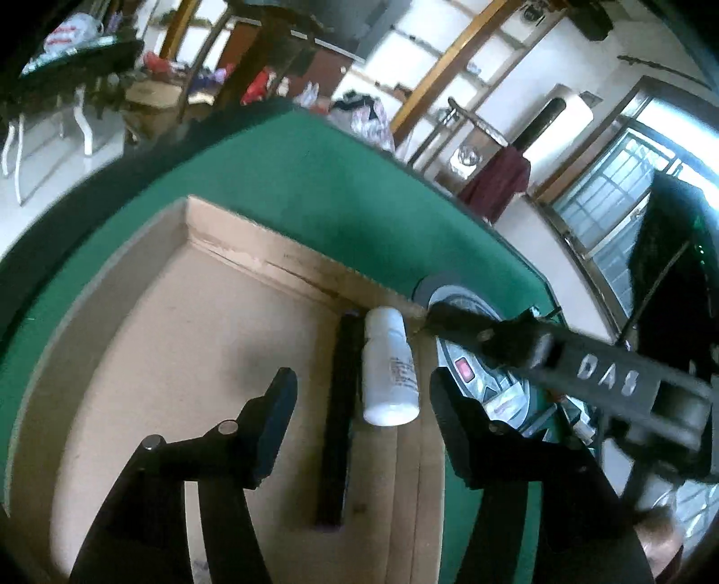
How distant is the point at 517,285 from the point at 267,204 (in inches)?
17.80

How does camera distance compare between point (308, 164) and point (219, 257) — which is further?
point (308, 164)

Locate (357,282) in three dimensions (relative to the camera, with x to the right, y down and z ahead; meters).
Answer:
(-0.002, -0.014, 0.178)

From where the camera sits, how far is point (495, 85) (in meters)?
1.277

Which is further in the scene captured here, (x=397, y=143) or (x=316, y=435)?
(x=397, y=143)

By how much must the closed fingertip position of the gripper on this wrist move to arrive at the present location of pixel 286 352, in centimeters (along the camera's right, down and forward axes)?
(-4.1, -0.8, 1.8)

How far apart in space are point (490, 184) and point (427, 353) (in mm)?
1128

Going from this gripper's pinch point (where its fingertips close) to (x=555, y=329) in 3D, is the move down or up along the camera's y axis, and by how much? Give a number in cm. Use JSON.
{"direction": "up", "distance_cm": 2.5}

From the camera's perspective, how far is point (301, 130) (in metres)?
0.357

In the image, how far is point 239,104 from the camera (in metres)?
0.320

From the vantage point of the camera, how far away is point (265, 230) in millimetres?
158

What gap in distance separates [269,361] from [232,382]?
2.4 centimetres

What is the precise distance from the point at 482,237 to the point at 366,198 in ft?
0.980

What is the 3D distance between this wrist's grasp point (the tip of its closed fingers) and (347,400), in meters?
0.024

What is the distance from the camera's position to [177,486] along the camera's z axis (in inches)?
1.99

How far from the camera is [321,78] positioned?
1.446m

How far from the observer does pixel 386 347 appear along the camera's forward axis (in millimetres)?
143

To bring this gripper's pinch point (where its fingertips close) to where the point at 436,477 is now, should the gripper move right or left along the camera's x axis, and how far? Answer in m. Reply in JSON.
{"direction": "right", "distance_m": 0.039}

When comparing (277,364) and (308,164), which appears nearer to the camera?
(277,364)

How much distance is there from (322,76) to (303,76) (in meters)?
0.142

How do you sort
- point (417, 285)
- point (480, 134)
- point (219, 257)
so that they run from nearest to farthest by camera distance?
point (219, 257), point (417, 285), point (480, 134)

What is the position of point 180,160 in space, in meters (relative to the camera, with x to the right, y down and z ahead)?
(-0.164, -0.132, 0.188)

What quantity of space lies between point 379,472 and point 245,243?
0.523 ft

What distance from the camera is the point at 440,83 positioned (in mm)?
1372

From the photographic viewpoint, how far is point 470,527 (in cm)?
13.3

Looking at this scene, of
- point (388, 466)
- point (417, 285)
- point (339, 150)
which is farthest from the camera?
point (339, 150)

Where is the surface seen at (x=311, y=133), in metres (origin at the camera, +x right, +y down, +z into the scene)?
(-0.076, -0.268, 0.368)
